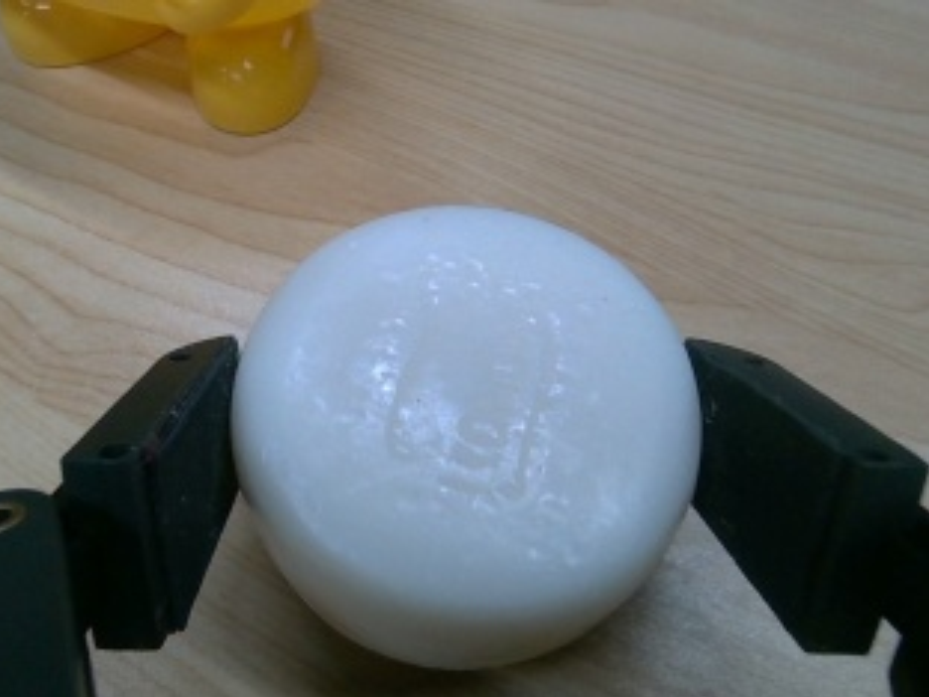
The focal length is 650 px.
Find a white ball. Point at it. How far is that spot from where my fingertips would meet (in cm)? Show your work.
Where the fingertips would meet: at (455, 394), depth ≈ 11.2 cm
White ball: at (468, 397), depth ≈ 7.4 cm
Forward = object depth − fingertip depth = 7.4 − 11.2 = -3.8 cm
Right of the fingertips ≈ -0.1 cm
Down from the fingertips ≈ -0.2 cm
Distance = √(forward² + right² + down²) = √((-3.8)² + (-0.1)² + (-0.2)²) = 3.8 cm
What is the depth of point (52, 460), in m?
0.12
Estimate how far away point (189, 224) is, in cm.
14.6
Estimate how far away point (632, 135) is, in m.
0.16
